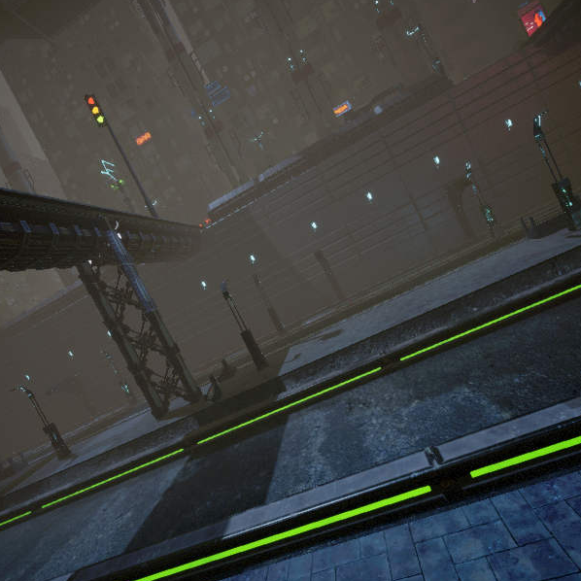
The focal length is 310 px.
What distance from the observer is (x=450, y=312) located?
13847mm

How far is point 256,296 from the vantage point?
30.2 m

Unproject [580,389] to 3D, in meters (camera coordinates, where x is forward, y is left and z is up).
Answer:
(7.34, -6.70, -2.28)

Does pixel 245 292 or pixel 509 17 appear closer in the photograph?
pixel 245 292

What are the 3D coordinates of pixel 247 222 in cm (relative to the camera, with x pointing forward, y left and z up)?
(2945, 415, 641)

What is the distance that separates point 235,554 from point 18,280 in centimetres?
7784

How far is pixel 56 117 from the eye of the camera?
42635 mm

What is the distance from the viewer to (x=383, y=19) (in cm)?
2970

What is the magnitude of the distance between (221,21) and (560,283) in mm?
46279

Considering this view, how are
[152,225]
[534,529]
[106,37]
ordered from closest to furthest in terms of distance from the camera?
[534,529]
[152,225]
[106,37]

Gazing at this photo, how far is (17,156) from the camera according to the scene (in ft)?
250

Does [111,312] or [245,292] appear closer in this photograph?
[111,312]

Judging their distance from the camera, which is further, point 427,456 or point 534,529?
point 427,456

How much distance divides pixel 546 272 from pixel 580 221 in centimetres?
435

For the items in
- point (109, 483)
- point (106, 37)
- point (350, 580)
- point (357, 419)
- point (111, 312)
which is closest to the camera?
point (350, 580)

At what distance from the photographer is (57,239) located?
553 inches

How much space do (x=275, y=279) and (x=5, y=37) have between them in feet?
130

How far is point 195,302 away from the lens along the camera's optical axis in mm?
31592

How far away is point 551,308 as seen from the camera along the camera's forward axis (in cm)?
1151

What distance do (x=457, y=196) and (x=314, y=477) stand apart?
24.8 metres

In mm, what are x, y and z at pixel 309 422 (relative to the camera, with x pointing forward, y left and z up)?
(11907, -708, -5035)

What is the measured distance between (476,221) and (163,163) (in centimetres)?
3638

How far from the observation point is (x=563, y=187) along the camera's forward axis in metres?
15.1
